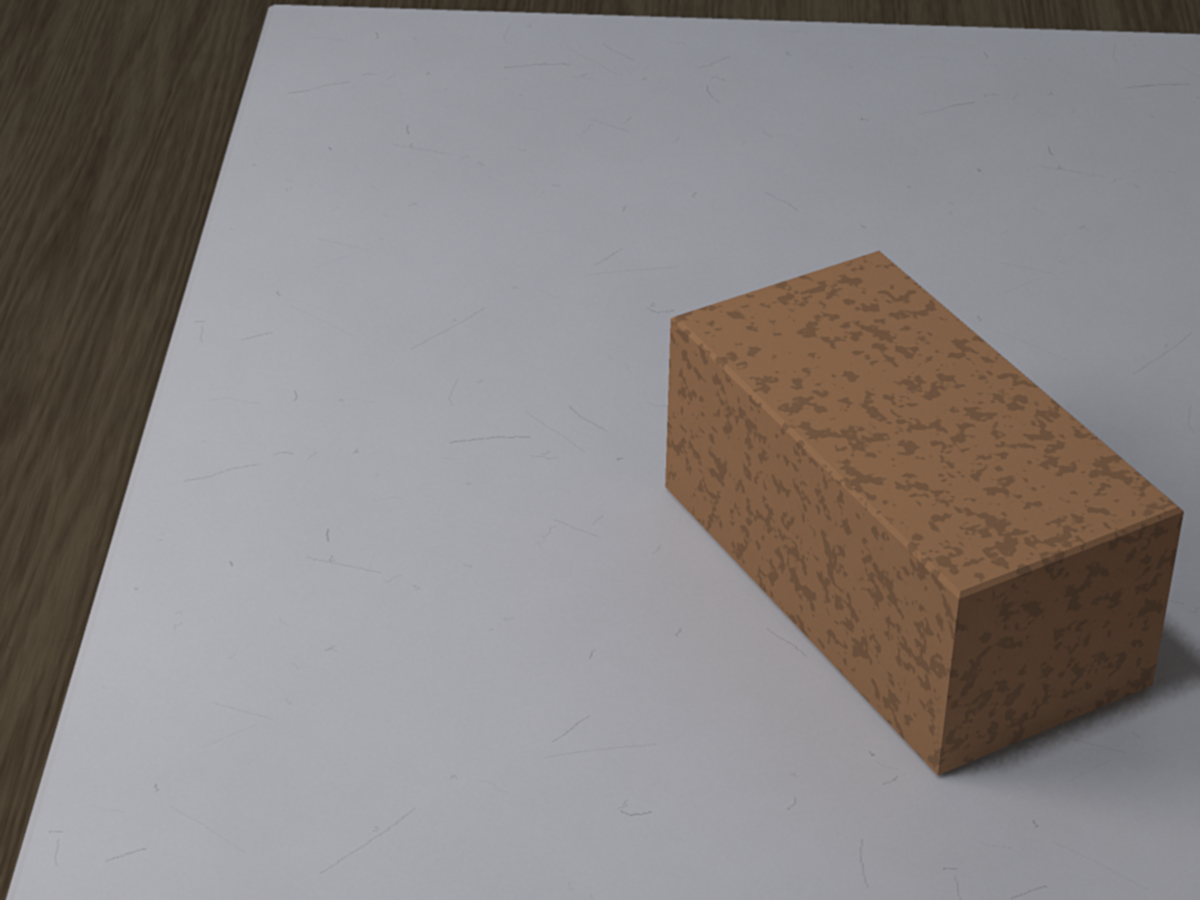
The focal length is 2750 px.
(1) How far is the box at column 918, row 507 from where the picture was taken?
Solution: 19.0 inches.
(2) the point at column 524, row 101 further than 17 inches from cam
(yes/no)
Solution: Yes.
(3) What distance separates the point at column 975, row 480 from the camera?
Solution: 19.3 inches.
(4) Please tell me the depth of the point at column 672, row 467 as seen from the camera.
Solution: 21.6 inches.
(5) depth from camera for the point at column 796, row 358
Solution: 20.4 inches.
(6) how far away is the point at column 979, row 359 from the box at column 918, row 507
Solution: 1.9 inches.
